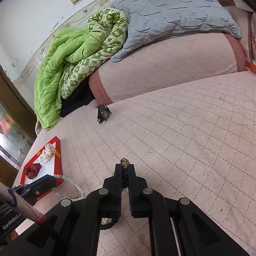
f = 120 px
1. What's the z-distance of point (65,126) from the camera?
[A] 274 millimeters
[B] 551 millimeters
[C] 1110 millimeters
[B]
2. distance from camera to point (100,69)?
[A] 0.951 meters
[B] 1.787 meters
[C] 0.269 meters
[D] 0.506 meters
[D]
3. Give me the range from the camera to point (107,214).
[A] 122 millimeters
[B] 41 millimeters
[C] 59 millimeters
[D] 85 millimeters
[C]
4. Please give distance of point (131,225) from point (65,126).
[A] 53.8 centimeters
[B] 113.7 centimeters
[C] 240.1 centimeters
[A]
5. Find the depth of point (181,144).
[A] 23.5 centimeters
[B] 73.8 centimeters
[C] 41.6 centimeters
[A]
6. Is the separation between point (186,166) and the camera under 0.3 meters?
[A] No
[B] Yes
[B]
